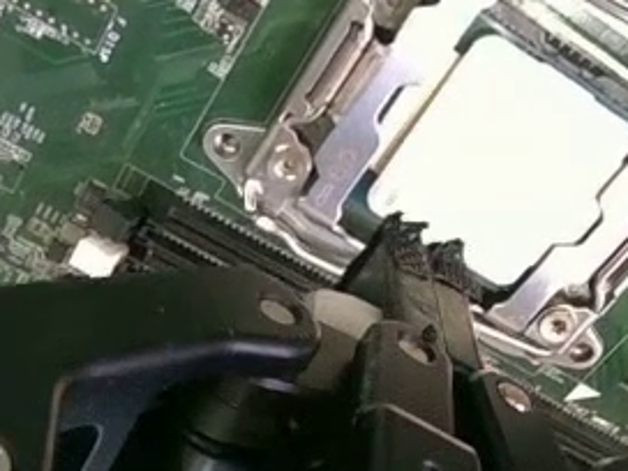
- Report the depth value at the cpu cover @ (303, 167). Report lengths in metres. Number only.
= 0.186
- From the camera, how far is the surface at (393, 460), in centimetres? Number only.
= 8.9
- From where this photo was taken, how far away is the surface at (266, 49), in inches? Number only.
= 7.2
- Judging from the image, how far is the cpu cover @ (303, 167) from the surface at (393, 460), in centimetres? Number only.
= 10.4
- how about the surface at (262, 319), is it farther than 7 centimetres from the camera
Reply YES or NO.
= YES
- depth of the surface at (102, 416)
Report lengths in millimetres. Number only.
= 90
